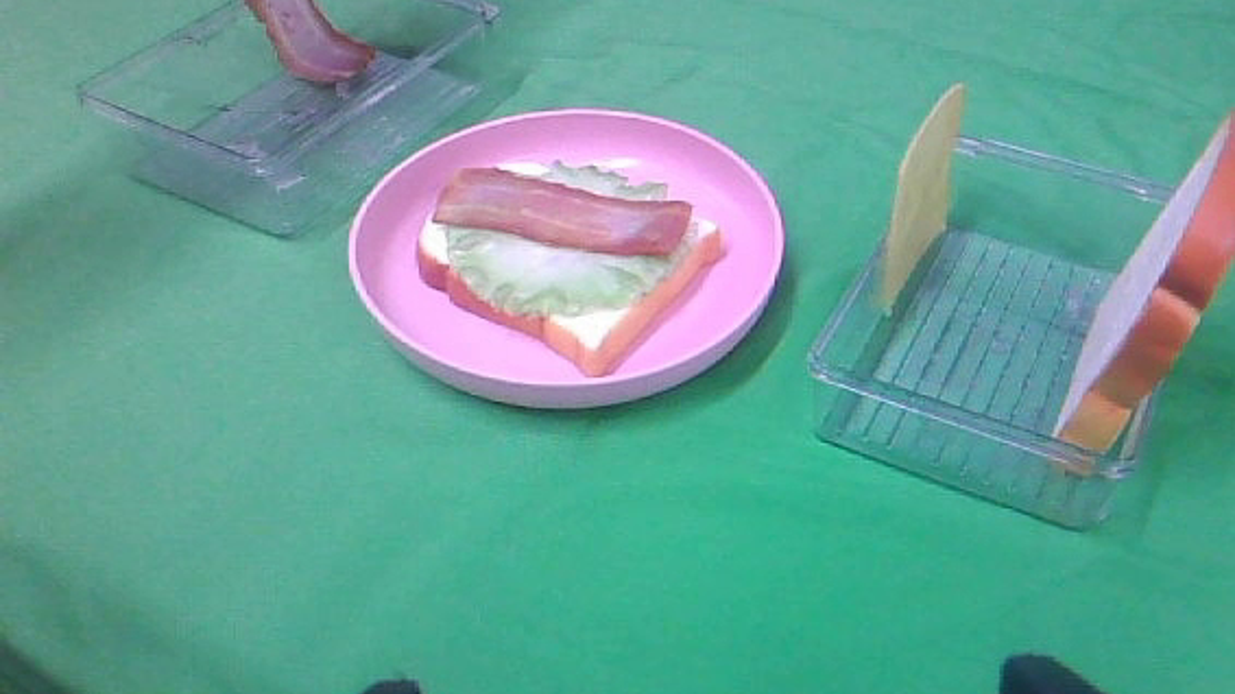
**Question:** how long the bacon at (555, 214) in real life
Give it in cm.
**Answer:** 12.0 cm

